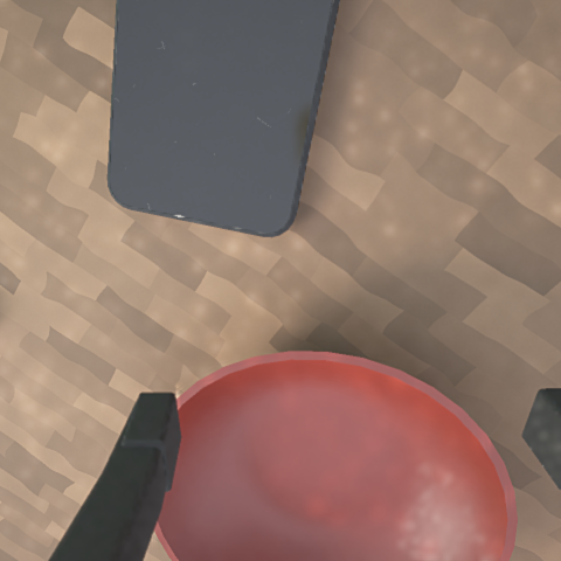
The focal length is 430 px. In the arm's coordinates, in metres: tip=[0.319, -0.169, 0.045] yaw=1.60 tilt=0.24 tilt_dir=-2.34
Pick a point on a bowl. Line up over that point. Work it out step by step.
Bowl: at (332, 468)
Going straight down, the gripper lands at: (347, 356)
Offset right in the picture ≈ -0.003 m
Offset up in the picture ≈ -0.067 m
Picture right, in the arm's axes = (cos(yaw), sin(yaw)) = (cos(1.60), sin(1.60)) = (-0.029, 1.000)
Picture up, in the arm's axes = (-sin(yaw), cos(yaw)) = (-1.000, -0.029)
Move = offset right × picture right + offset up × picture up = -0.003 × (-0.029, 1.000) + (-0.067) × (-1.000, -0.029) = (0.067, -0.001) m
Target = tip + move = (0.319, -0.169) + (0.067, -0.001) = (0.386, -0.170) m
Length of the move = √(0.067² + (-0.001)²) = 0.067 m
Lined up to begin with (within 0.02 m)? 0.067 ≥ 0.02, so no
